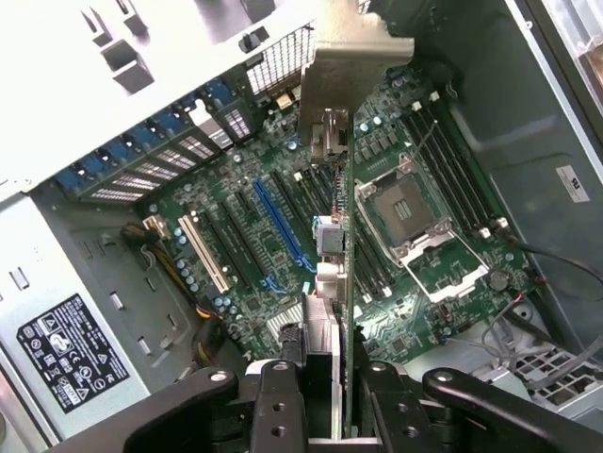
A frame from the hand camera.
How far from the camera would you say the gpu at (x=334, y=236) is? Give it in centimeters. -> Approximately 13.3 centimeters.
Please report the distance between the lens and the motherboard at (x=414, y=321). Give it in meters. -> 0.387 meters from the camera.
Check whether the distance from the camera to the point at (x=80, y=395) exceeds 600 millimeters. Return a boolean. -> False
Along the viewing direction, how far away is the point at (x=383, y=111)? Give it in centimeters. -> Approximately 37.8 centimeters.
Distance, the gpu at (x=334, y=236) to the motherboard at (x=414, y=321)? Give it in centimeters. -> ~29.0 centimeters
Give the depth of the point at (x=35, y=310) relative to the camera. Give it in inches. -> I'd say 9.4 inches.
